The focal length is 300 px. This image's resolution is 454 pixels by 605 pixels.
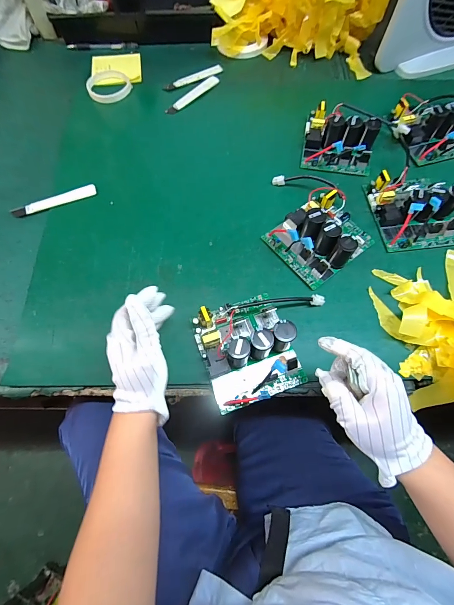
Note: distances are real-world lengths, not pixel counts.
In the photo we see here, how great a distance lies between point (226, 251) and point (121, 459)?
31.9cm

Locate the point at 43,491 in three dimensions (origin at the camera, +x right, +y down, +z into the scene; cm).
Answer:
(-61.3, 63.1, 100.1)

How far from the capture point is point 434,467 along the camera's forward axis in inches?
11.71

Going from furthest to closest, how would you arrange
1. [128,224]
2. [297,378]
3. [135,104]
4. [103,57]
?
[103,57] → [135,104] → [128,224] → [297,378]

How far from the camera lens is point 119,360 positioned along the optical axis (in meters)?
0.312

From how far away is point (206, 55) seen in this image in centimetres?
67.4

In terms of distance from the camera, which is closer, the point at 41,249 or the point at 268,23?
the point at 41,249

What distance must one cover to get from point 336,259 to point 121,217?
14.08 inches

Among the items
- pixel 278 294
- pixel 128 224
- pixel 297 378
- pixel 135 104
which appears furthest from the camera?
pixel 135 104

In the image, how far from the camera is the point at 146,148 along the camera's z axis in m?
0.581

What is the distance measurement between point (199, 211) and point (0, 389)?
39.4 cm

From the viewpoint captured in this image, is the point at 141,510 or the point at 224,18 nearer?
the point at 141,510

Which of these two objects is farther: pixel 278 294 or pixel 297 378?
pixel 278 294

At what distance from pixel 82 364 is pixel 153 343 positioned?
0.538ft

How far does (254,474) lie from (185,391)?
0.215m

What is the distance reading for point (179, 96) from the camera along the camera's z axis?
625mm

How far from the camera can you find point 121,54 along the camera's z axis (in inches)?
27.18

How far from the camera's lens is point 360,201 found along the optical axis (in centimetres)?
51.6

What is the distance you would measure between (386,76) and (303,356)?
664mm

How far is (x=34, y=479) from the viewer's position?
3.297 feet

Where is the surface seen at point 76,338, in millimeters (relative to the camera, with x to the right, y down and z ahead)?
(-214, 52, 426)

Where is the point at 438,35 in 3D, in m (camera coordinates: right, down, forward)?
(0.436, -0.551, 0.618)

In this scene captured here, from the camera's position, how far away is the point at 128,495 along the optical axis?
0.978ft
